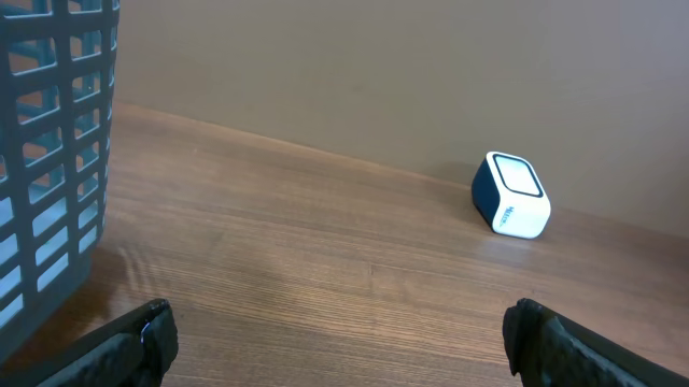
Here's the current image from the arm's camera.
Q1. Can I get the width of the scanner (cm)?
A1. 12.2 cm

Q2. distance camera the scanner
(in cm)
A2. 51.5 cm

